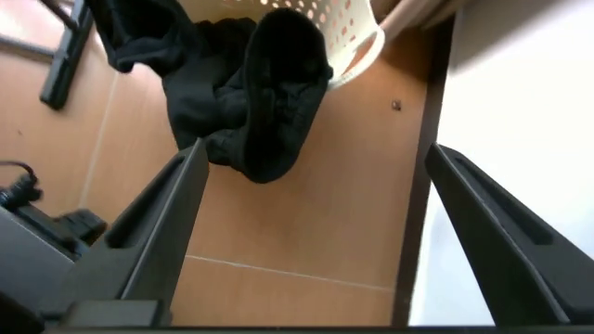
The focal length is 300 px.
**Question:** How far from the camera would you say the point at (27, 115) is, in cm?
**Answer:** approx. 70.5 cm

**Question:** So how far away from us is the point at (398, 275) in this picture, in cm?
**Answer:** approx. 76.3 cm

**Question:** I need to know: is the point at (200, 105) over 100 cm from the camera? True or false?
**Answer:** false

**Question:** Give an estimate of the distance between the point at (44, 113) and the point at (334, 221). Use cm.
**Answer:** approx. 75.2 cm

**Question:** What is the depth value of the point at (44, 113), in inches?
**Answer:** approx. 27.9 in

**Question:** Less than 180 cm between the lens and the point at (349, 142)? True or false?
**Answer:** true

